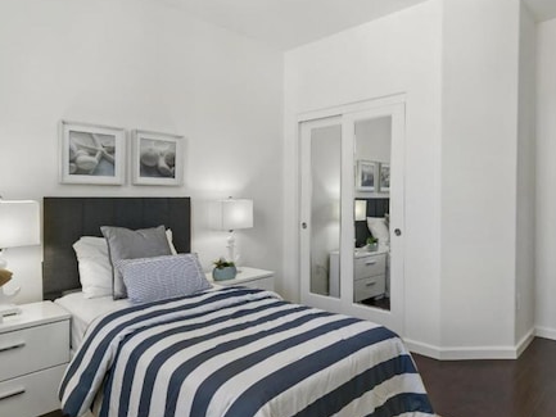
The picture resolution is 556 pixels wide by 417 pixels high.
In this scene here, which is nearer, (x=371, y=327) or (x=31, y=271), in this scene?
(x=371, y=327)

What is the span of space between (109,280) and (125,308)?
1.69 feet

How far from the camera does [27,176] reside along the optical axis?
2654mm

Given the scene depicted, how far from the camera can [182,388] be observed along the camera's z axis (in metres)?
1.44

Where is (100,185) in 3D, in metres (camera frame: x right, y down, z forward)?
(-1.28, -0.17, 2.99)

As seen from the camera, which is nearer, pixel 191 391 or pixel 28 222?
pixel 191 391

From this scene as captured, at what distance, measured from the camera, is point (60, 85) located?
9.18 ft

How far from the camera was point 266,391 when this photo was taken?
4.37ft

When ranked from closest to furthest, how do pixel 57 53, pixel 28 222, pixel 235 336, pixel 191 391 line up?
pixel 191 391
pixel 235 336
pixel 28 222
pixel 57 53

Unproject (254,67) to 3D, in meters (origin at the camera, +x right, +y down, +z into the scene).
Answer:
(-0.23, -1.41, 4.11)

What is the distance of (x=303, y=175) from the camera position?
427 centimetres

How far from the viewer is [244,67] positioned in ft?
13.2

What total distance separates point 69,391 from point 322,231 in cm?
271

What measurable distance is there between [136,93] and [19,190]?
1107 mm

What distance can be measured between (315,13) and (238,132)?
1.25 metres

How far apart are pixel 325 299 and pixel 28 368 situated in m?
2.62

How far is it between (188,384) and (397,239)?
8.16 feet

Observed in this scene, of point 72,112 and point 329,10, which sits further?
point 329,10

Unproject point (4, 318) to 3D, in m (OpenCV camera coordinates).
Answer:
(-1.49, 0.60, 2.26)

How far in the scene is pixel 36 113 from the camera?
2.69m

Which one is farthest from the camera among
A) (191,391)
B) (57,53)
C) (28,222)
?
(57,53)

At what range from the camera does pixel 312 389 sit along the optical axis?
144cm

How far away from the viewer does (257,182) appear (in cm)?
412
